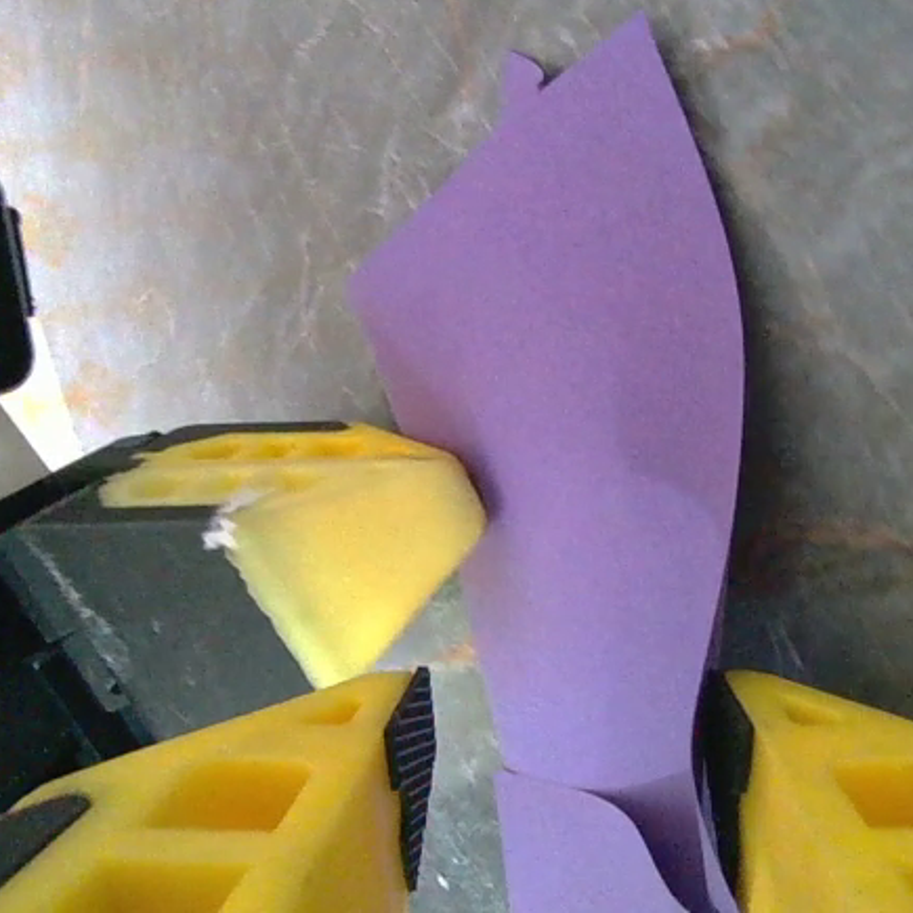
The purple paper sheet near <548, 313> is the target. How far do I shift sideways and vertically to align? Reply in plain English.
The gripper is lined up with the purple paper sheet near <548, 313> once it moves 0.3 centimetres left and 3.3 centimetres up.
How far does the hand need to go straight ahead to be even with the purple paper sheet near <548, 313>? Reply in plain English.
Along the tool axis, the purple paper sheet near <548, 313> sits beyond the tool tip by 4.1 centimetres.
